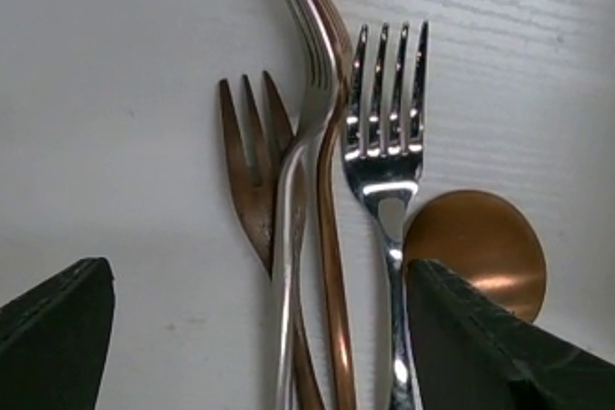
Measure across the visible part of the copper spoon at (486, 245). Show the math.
True span ≈ 4.9 cm
Edges: (421, 211), (547, 277)
Span in pixels = √((547 - 421)² + (277 - 211)²) = 142 px
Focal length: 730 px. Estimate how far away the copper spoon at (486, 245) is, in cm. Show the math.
Distance = focal length × true span / span in pixels = 730 × 4.9 / 142 = 25.2 cm
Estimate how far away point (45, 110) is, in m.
0.225
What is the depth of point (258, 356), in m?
0.247
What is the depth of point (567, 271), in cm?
25.7
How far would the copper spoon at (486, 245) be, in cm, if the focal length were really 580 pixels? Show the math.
Distance = focal length × true span / span in pixels = 580 × 4.9 / 142 = 20.0 cm
